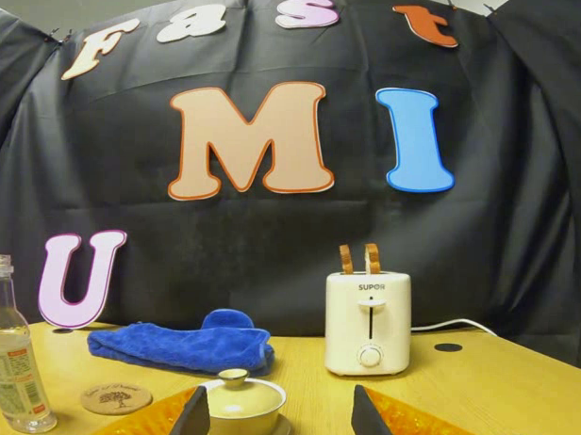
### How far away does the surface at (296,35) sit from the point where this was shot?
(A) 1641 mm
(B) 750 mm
B

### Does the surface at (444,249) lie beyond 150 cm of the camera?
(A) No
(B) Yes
A

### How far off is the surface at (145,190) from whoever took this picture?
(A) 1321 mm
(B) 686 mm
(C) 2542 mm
B

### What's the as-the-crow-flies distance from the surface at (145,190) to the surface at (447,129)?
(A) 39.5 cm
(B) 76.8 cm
B

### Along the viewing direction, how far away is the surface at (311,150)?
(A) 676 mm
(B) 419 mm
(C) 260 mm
A

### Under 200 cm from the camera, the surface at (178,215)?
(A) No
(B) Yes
B

